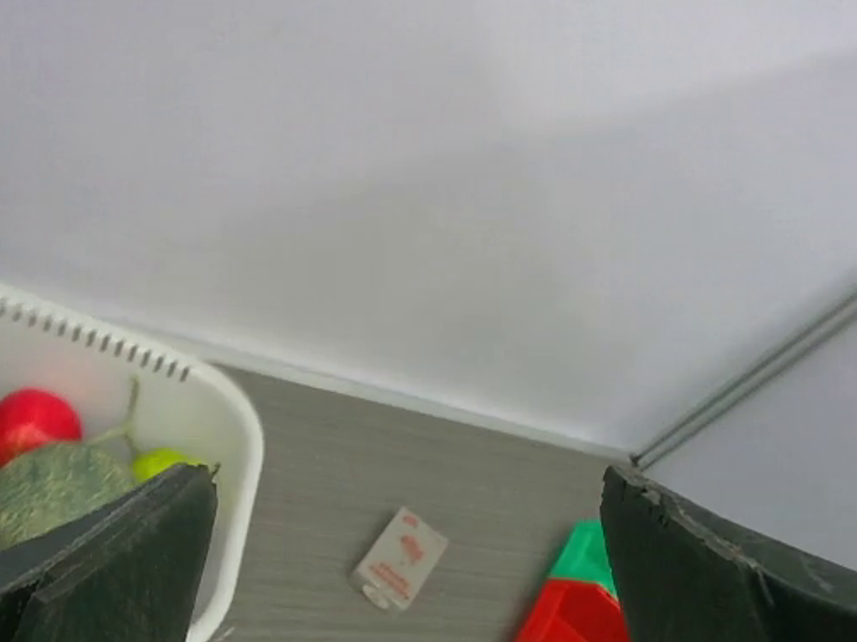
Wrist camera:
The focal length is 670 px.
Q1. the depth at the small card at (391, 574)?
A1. 71 centimeters

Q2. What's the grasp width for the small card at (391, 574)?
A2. 7 centimeters

